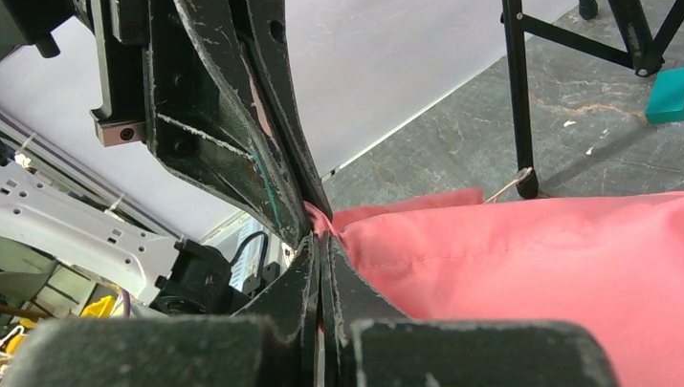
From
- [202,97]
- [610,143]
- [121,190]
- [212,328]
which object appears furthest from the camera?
[121,190]

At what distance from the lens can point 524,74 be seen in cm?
32.9

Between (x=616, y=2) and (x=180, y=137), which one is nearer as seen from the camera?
(x=180, y=137)

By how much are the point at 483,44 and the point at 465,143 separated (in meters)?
0.213

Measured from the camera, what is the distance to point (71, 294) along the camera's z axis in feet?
12.702

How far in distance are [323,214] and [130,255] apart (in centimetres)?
34.1

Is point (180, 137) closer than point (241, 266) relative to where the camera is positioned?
Yes

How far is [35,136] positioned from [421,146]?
0.618 metres

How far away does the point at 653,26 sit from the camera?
16.52 inches

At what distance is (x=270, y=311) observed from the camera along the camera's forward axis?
0.079 metres

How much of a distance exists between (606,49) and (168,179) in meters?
0.680

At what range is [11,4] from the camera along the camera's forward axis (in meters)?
0.198

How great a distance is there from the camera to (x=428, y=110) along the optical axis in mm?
595

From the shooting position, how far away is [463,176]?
46.2 cm

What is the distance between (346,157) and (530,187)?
0.347m

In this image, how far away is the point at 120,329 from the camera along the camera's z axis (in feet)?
0.106

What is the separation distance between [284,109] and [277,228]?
0.044 meters

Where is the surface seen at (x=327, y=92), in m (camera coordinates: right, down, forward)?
(-0.024, -0.162, 0.661)

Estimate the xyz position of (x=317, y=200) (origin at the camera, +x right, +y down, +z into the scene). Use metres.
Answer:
(-0.009, 0.002, 0.150)

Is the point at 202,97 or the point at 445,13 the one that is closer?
the point at 202,97

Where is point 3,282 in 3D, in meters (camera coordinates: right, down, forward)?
(-2.982, 0.783, 3.485)

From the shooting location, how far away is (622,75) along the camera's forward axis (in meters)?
0.404

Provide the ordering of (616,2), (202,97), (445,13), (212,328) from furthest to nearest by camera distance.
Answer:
(445,13), (616,2), (202,97), (212,328)
